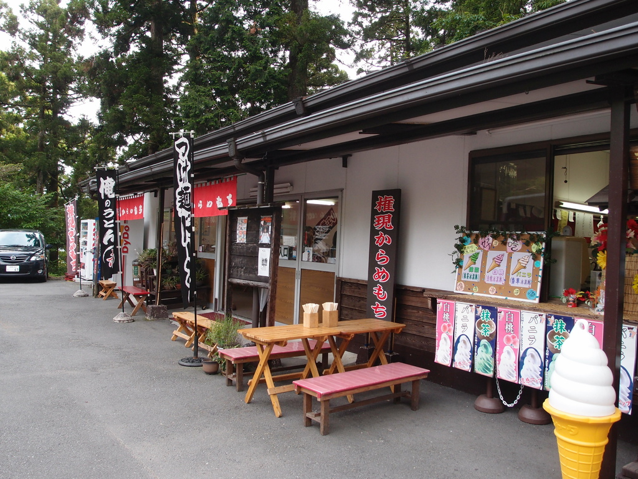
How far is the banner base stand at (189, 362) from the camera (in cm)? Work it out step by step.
Edge pixels: (178, 361), (202, 361)
Physical size ≈ 33.4 cm
Size in the image = 202 − 178 = 24 px
Focal length ≈ 470 px
Distance = focal length × physical size / size in the image = 470 × 33.4 / 24 = 654.1 cm
